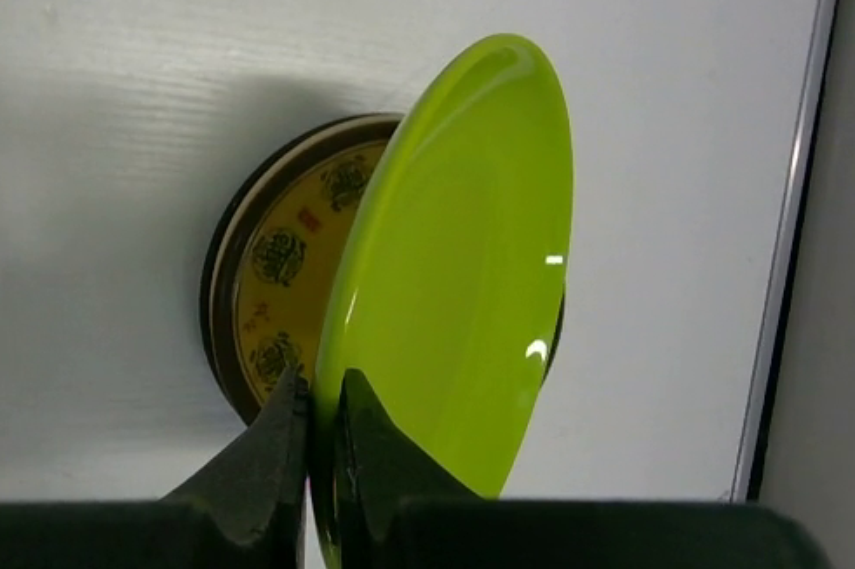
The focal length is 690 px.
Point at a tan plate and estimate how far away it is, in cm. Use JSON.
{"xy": [277, 242], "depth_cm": 24.6}
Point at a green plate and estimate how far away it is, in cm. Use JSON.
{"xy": [444, 305], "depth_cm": 20.6}
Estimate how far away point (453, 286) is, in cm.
20.8
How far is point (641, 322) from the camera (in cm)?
35.0
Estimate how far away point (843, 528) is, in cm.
41.9
